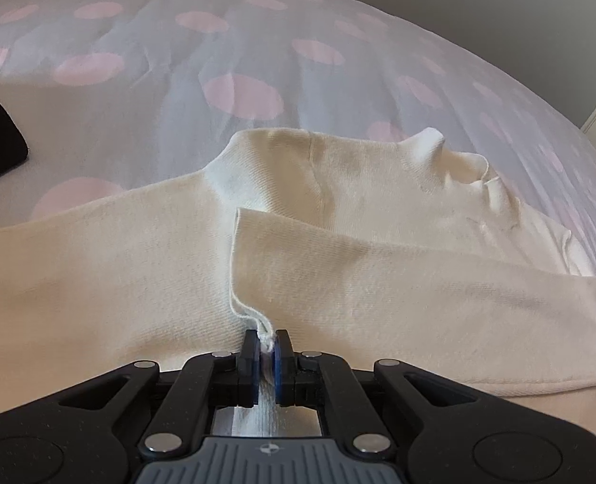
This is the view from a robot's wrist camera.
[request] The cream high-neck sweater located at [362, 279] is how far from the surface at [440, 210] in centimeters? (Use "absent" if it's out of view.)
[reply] 12.8 centimetres
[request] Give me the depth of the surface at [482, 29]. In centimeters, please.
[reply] 131.8 centimetres
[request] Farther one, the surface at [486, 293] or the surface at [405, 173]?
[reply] The surface at [405, 173]
